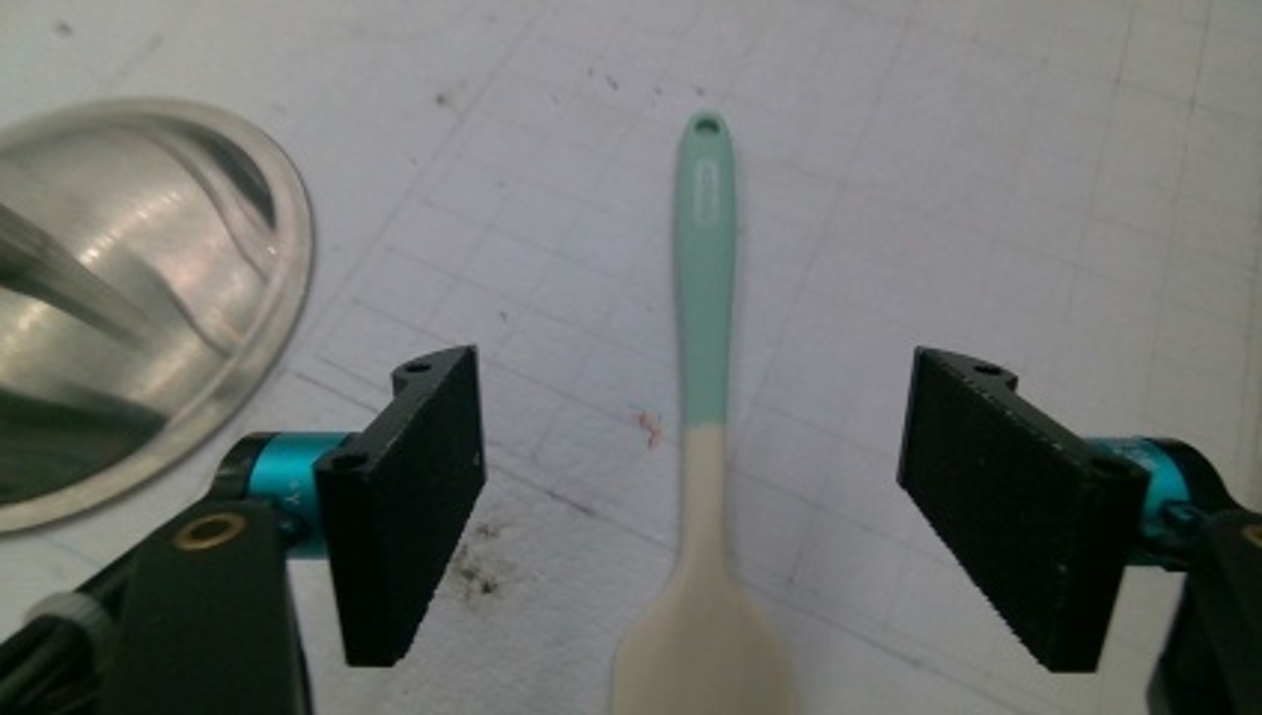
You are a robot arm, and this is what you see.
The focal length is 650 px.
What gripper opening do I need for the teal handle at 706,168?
17 mm

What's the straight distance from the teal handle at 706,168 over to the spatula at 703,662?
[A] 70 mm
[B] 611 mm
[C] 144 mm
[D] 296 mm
C

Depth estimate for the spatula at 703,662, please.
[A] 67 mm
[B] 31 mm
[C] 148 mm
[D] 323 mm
C

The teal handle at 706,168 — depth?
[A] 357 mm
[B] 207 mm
B

